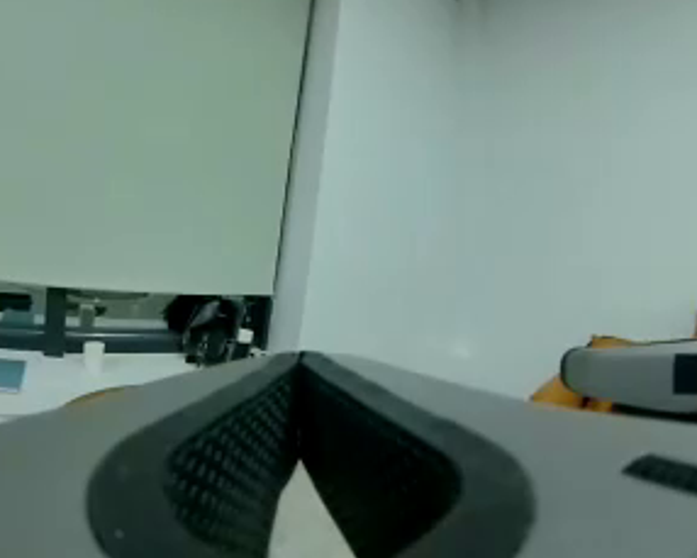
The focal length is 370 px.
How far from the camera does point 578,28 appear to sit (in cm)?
153.6

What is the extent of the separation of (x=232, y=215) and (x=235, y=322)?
0.438m

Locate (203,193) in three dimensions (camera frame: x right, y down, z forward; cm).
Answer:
(-57.4, -32.2, 135.7)

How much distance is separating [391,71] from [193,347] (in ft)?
5.158

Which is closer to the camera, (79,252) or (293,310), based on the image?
(79,252)

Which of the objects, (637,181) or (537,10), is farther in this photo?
(537,10)

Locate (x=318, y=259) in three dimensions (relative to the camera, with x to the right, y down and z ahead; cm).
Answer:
(-12.6, -7.9, 155.3)

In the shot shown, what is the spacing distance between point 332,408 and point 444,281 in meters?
2.180

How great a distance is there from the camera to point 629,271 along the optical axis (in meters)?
1.568

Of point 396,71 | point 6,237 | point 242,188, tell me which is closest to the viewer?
point 6,237

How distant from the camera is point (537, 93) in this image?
5.798ft

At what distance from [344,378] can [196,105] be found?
1.458m

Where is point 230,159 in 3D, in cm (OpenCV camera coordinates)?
(-48.5, -47.9, 139.9)

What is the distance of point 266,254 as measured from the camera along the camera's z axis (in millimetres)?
1613

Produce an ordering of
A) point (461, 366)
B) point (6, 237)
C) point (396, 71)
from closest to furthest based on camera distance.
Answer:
point (6, 237) < point (396, 71) < point (461, 366)

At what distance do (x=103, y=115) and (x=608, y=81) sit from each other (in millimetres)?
2288

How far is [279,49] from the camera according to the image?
4.659 feet

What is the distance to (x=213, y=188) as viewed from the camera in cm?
137.8

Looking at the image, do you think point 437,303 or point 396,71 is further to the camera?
point 437,303

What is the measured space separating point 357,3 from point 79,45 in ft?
4.111

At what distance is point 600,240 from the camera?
5.412 ft

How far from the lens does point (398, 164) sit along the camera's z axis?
178.0 centimetres

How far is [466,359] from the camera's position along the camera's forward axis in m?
2.166
